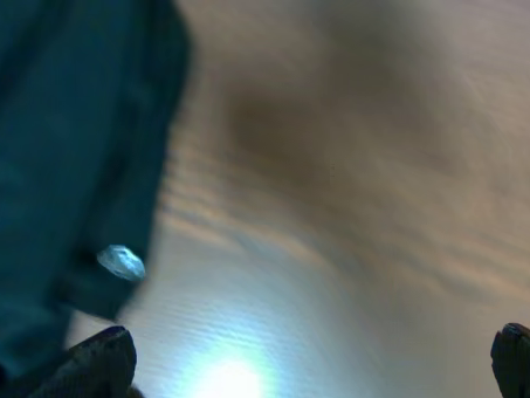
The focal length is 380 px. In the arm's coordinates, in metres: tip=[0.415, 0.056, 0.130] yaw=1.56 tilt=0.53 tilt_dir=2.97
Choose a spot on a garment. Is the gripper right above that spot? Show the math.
Garment: pixel (61, 69)
Spot straight below the gripper: (292, 281)
Error right in the image ~ -0.127 m
Error up in the image ~ 0.117 m
Image right, in the arm's axes = (cos(yaw), sin(yaw)) = (cos(1.56), sin(1.56)) = (0.011, 1.000)
Image up, in the arm's axes = (-sin(yaw), cos(yaw)) = (-1.000, 0.011)
Move = error right * image right + error up * image up = -0.127 * (0.011, 1.000) + 0.117 * (-1.000, 0.011) = (-0.118, -0.126) m
Target = tip + move = (0.415, 0.056) + (-0.118, -0.126) = (0.297, -0.070) m
Length of the move = sqrt((-0.118)**2 + (-0.126)**2) = 0.173 m
Lined up (within 0.02 m)? 0.173 >= 0.02, so no
